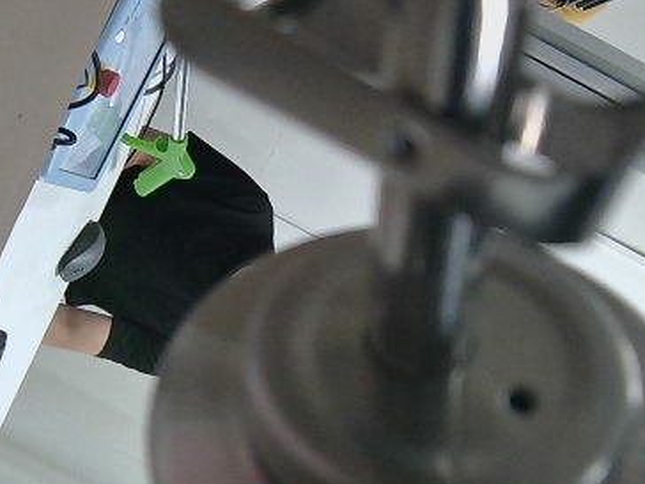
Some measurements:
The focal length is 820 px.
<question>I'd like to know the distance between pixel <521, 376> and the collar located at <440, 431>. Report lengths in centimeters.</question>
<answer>~1.7 centimeters.</answer>
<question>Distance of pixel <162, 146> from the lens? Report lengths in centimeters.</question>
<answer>~118.1 centimeters.</answer>
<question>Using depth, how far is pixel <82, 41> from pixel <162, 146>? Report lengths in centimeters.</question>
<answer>~62.2 centimeters.</answer>
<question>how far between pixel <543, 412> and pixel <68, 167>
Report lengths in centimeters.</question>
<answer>~86.8 centimeters.</answer>
